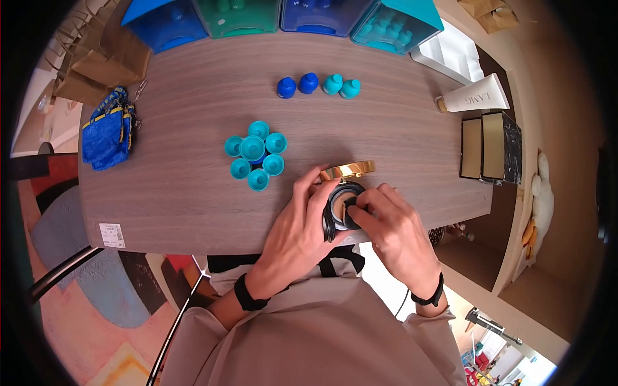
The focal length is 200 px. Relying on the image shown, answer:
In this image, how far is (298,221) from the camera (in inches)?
9.29

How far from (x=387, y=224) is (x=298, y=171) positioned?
0.143 meters

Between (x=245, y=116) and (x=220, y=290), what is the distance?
35.6cm

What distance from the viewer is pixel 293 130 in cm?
27.3

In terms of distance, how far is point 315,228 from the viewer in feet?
0.742

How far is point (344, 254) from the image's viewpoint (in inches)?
17.25

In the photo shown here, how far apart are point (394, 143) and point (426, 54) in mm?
240

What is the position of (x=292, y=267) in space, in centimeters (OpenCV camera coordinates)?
(-2.4, 10.0, 25.0)

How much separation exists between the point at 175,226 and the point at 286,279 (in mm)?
192

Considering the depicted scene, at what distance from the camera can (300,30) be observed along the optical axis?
24.1 centimetres

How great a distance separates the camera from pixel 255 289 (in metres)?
0.255

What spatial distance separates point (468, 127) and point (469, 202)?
180 millimetres

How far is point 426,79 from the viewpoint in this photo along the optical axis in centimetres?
29.6

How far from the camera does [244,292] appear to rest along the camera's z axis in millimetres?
258

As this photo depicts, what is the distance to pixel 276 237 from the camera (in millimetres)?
266

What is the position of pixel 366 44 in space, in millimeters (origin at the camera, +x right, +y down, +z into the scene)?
(99, -260, 265)

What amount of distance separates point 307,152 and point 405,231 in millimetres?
169

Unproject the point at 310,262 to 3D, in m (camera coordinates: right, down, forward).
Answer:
(0.002, 0.095, 0.258)
